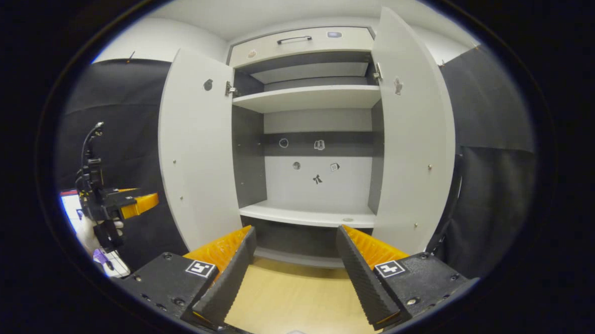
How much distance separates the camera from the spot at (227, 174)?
0.512m
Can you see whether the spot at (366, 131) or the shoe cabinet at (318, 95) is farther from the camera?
The spot at (366, 131)
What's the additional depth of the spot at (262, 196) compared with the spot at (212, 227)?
0.302m
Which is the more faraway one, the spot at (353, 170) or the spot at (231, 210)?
The spot at (353, 170)
